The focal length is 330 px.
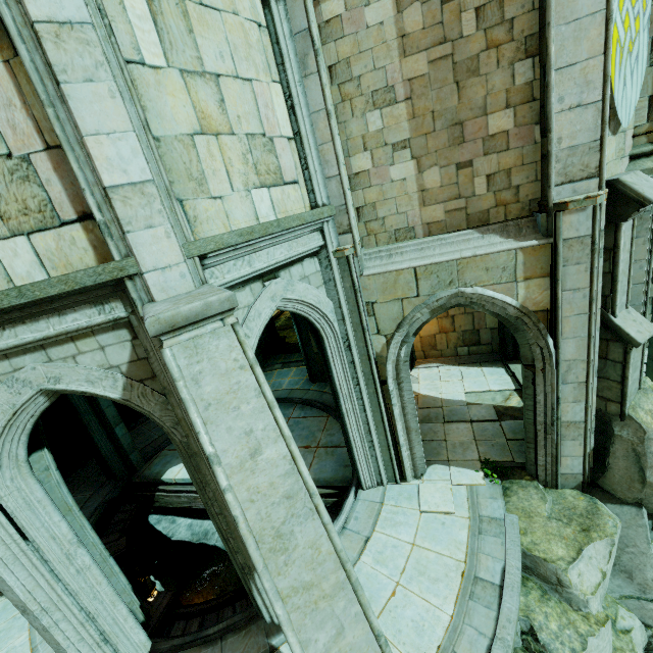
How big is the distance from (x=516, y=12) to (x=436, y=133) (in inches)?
75.0

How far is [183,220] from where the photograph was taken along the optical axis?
4.04 m

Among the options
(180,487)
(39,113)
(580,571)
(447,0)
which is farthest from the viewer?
(180,487)

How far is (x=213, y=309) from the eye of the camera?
3.32 m

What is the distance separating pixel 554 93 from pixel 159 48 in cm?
566

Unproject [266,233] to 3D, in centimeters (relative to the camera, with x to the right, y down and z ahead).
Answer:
(-93, -145, 507)

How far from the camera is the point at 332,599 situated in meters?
3.16

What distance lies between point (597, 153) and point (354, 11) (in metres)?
4.67

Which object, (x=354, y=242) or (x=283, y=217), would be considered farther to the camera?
(x=354, y=242)

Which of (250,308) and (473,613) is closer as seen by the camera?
(250,308)

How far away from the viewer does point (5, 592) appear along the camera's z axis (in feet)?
16.6

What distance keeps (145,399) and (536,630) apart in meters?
7.79

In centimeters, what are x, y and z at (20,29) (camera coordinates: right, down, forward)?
(-285, -278, 305)

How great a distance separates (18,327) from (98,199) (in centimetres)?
194

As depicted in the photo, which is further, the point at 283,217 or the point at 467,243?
the point at 467,243

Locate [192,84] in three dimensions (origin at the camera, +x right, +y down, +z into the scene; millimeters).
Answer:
(-1811, -3270, 4406)

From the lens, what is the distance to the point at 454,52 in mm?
5508

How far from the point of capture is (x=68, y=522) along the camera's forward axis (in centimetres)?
563

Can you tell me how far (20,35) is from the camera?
3.08 metres

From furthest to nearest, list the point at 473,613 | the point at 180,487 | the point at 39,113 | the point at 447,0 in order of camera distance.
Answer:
the point at 180,487
the point at 473,613
the point at 447,0
the point at 39,113

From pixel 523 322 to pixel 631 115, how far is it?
12.5ft

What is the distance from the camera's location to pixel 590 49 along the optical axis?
15.5 feet

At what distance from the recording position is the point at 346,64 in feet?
19.4
